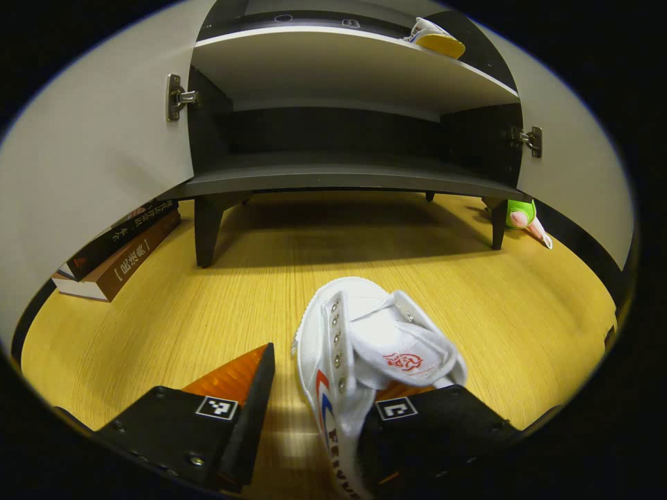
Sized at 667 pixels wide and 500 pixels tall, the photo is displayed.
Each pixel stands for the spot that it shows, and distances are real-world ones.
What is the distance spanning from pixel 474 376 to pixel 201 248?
322 mm

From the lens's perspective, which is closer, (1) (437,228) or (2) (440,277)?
(2) (440,277)

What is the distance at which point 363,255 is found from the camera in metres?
0.281

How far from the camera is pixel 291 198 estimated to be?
0.465 meters

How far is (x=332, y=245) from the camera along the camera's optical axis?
29.8cm

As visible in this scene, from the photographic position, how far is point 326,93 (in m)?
0.320

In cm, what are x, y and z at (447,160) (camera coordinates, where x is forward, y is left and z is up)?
(39.5, -24.7, 21.5)

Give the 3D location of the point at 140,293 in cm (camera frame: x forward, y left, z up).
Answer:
(18.7, 23.1, -6.0)

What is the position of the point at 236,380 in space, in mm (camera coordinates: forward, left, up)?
(88, 48, -77)

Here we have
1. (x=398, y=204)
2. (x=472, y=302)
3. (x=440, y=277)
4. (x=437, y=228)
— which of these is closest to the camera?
(x=472, y=302)

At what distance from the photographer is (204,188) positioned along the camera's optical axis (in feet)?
0.592

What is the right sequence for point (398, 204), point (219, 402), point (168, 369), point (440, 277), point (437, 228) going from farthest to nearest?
point (398, 204), point (437, 228), point (440, 277), point (168, 369), point (219, 402)

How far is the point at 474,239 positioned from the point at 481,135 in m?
0.219

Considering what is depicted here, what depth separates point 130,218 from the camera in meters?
0.212

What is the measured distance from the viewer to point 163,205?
30.2 centimetres

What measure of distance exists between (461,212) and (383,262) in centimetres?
30.8

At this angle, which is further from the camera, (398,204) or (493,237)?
(398,204)

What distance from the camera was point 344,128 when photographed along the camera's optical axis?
38.7 centimetres

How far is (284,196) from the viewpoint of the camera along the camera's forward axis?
0.473 m

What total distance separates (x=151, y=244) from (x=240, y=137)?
0.938 feet

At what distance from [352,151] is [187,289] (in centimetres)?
37.3

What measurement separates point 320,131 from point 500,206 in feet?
1.179

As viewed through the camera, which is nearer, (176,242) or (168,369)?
(168,369)
